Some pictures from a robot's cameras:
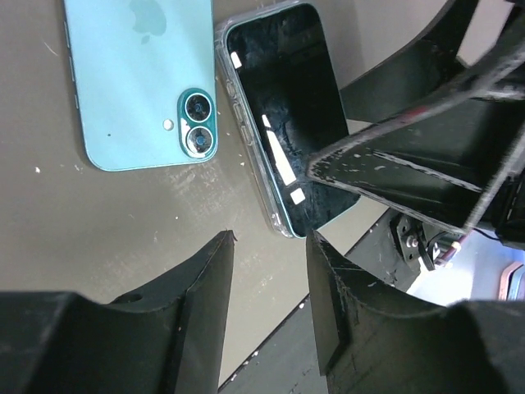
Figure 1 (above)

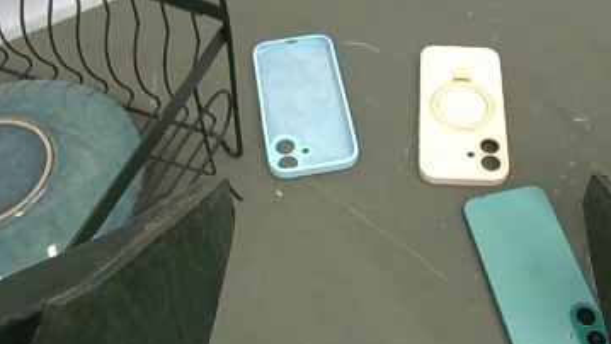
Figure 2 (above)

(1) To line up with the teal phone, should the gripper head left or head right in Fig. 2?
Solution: right
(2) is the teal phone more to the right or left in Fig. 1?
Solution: left
